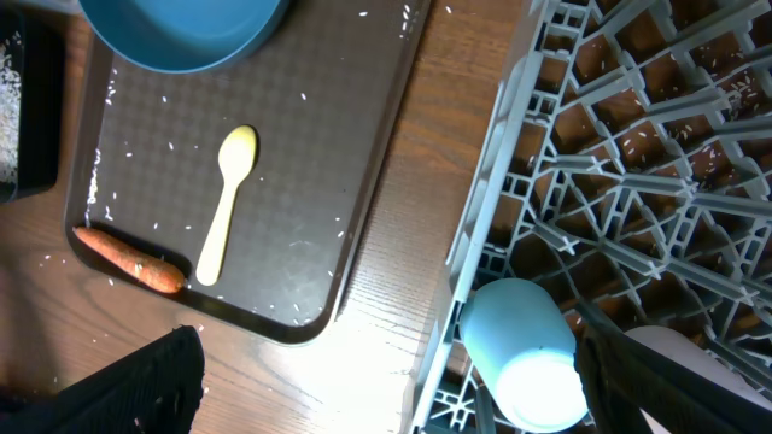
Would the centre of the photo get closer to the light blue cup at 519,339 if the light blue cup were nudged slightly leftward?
yes

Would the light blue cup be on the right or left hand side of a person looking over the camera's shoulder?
right

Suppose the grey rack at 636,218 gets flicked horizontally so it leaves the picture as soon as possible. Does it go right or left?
right

